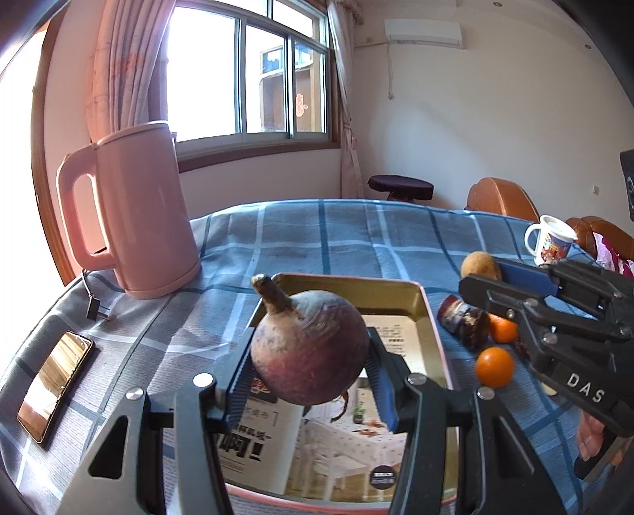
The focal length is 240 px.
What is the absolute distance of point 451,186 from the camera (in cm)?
205.5

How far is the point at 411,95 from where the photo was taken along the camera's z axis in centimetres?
179.8

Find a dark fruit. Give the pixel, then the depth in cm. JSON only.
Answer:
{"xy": [466, 321], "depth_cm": 19.5}

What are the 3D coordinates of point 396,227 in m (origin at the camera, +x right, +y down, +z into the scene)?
(0.146, -0.073, 0.389)

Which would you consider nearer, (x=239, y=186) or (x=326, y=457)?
(x=326, y=457)

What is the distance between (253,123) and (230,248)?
1367 millimetres

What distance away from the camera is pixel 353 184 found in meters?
2.31

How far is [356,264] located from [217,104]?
1.31m

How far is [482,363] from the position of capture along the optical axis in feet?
0.52

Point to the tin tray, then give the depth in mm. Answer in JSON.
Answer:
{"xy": [431, 324], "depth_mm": 176}

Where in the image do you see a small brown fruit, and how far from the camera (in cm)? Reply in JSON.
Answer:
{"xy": [478, 266], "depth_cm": 11.6}

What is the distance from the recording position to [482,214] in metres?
0.41

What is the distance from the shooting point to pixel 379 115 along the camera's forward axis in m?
2.06

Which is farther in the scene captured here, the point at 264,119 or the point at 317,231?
the point at 264,119

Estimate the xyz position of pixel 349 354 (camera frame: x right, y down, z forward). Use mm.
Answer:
(15, 31, 85)

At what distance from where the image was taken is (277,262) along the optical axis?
1.143 feet

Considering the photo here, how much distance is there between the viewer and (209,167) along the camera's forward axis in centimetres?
106.4

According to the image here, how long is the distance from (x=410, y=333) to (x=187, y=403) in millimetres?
215

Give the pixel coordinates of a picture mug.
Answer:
(550,246)

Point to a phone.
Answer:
(55, 382)

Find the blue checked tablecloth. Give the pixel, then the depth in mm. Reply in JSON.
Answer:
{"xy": [317, 234], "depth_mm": 380}

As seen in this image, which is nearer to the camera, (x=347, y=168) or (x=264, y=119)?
(x=264, y=119)

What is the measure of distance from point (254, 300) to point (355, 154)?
233.2cm
